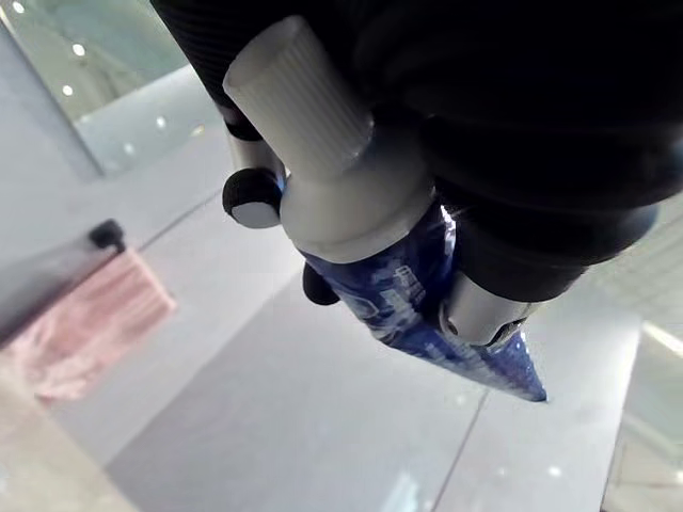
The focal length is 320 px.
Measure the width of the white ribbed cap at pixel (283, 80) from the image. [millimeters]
20

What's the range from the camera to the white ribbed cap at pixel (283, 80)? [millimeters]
59

